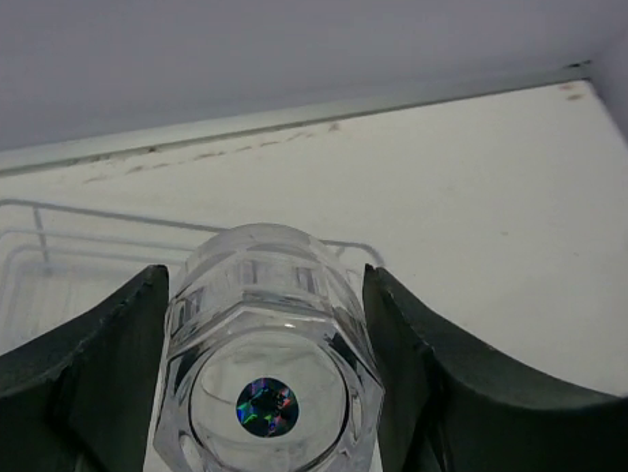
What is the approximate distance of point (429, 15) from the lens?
54.1cm

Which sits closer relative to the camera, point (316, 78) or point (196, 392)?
point (196, 392)

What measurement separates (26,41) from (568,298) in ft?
2.00

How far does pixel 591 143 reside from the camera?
29.64 inches

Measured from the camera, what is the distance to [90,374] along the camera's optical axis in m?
0.08

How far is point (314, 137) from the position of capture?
604 mm

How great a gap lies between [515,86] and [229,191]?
1.500 ft

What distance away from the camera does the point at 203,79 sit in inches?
19.72

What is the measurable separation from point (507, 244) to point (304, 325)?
0.58 metres

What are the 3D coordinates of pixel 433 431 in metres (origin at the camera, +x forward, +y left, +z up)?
(0.085, -0.019, -0.030)

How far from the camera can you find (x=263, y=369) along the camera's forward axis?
10.9cm

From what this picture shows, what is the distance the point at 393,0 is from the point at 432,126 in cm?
20.8

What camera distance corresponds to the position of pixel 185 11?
1.326 feet

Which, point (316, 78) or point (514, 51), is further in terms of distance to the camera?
point (514, 51)

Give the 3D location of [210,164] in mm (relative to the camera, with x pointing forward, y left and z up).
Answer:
(550, 108, 75)

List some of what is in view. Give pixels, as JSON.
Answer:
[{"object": "small clear glass", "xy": [269, 407]}]

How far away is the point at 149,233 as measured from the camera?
19.75 inches

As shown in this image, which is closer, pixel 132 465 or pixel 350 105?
pixel 132 465
